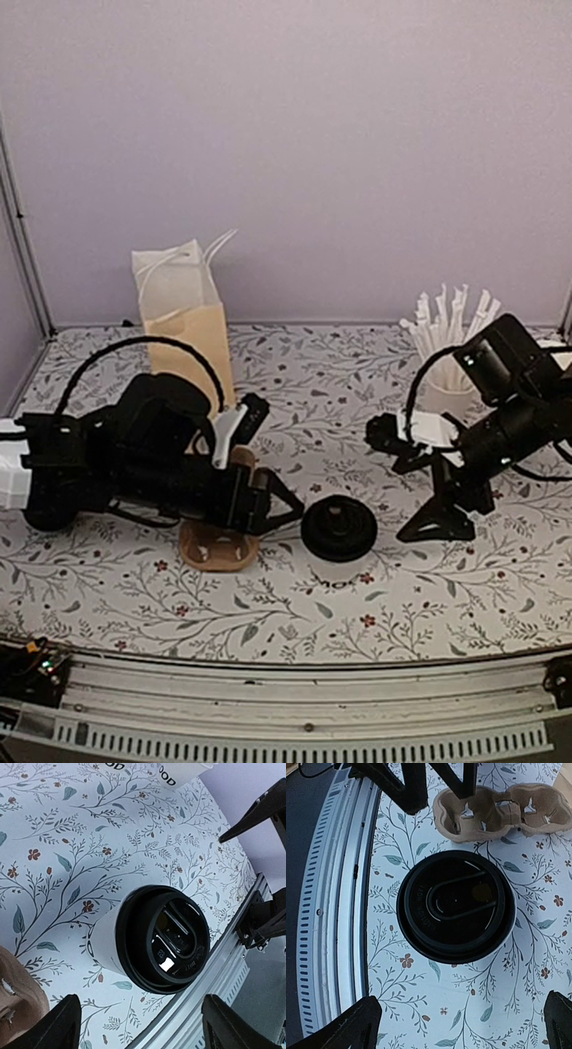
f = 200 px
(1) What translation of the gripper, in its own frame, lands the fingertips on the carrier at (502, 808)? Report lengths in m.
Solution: 0.062 m right, 0.100 m up, 0.234 m forward
